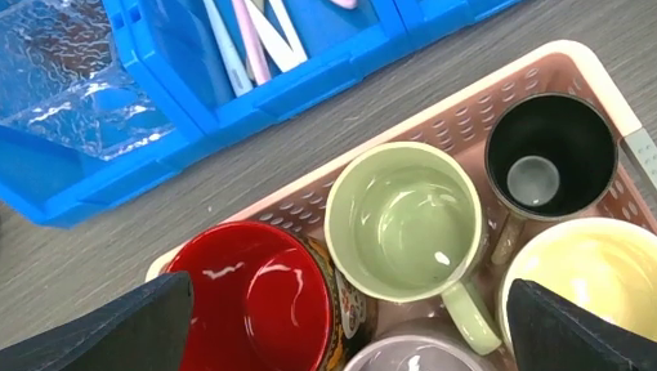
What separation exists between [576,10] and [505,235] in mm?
189

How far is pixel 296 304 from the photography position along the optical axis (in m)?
0.390

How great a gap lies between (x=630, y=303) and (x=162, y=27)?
32.6 centimetres

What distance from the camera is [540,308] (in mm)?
119

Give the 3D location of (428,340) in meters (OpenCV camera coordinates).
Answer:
(0.053, 0.082, 0.285)

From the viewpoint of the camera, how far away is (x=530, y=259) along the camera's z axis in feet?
0.923

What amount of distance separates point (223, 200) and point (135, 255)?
88 mm

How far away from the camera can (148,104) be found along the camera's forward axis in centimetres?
41.5

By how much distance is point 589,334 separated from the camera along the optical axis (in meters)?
0.096

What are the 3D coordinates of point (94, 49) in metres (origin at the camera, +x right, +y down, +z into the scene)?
(-0.188, -0.109, 0.467)

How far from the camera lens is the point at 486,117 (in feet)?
1.140

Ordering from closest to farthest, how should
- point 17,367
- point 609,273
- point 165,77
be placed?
point 17,367, point 609,273, point 165,77

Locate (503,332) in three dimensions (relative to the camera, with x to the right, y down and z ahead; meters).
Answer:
(0.091, 0.077, 0.282)

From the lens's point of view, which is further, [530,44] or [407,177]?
[530,44]

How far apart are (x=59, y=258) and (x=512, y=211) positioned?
1.238 feet

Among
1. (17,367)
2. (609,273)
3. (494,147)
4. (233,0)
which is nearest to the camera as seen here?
(17,367)

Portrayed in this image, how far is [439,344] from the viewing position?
283 mm

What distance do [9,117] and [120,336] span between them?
13.27 inches

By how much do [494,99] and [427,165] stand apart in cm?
5.5

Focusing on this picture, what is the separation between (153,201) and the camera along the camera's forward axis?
0.460 meters

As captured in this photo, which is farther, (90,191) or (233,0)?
(233,0)

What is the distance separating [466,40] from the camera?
404 mm
